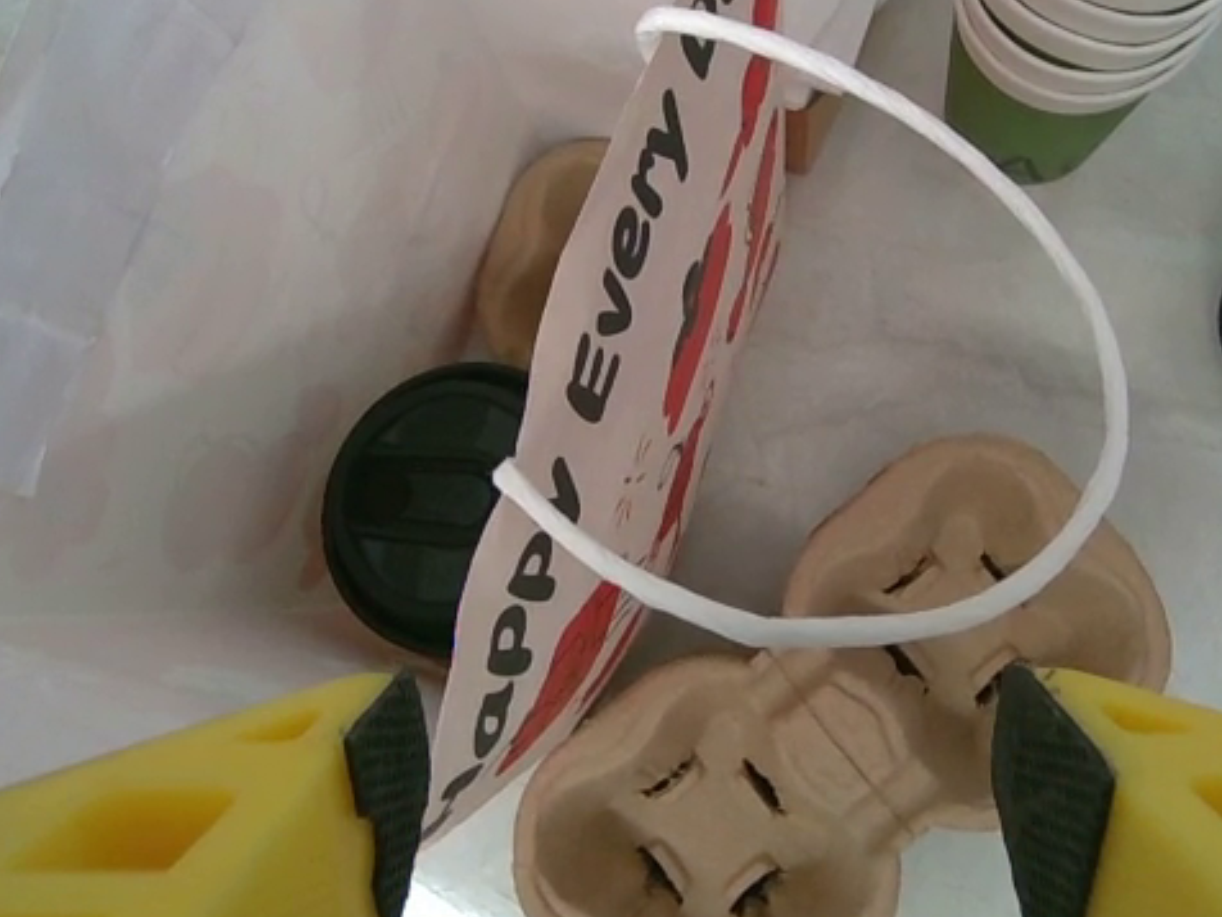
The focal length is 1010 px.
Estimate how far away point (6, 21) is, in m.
0.505
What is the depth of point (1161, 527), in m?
0.395
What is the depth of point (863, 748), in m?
0.303
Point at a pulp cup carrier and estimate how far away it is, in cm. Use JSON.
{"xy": [871, 712], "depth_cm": 30.6}
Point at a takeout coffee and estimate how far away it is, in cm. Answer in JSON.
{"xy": [417, 507], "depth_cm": 30.0}
